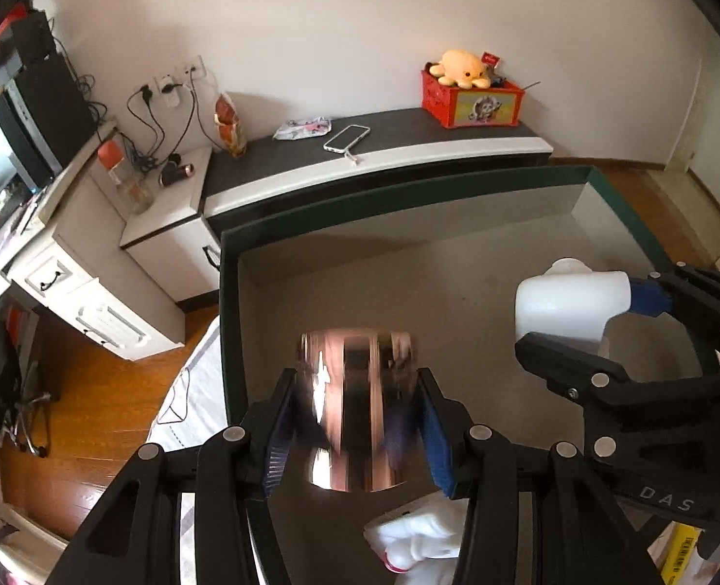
Looking at the spot at (517,112) and the spot at (381,541), the camera sits closer to the spot at (381,541).
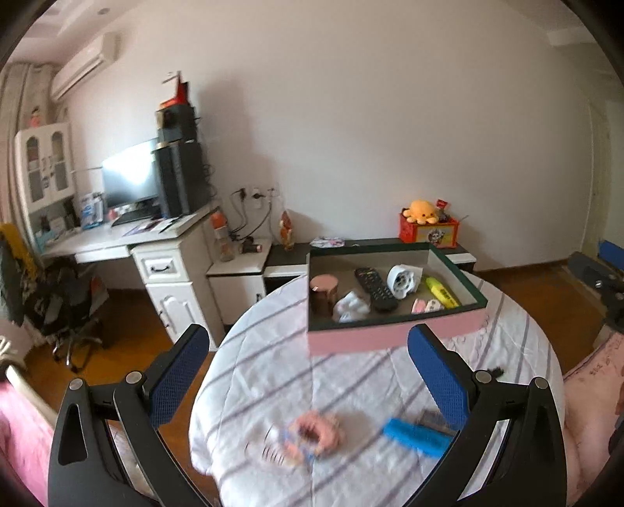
Looking at the spot at (354,441) and the spot at (217,120), the camera sits closer to the spot at (354,441).
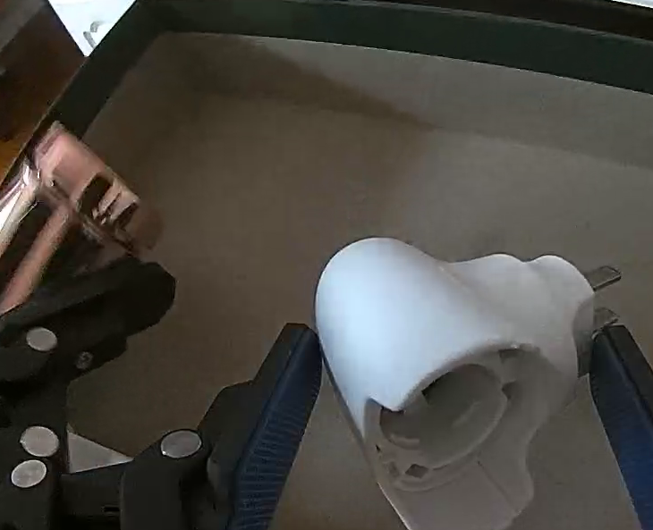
Looking at the spot at (513,111) and the spot at (289,371), the camera sits closer to the spot at (289,371).
